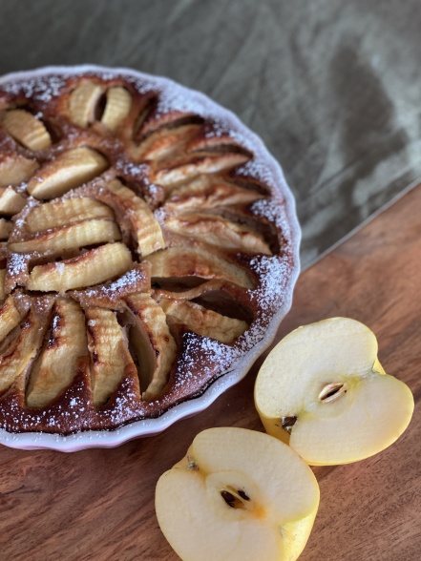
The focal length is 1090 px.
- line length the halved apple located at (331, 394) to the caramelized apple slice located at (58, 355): 13 cm.
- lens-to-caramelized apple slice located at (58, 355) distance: 52 cm.
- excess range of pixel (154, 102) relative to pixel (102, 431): 11 cm.
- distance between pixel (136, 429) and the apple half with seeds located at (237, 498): 6 cm.
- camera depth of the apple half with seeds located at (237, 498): 50 cm.
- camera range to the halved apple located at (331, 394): 52 cm.
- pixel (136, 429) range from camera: 52 cm.
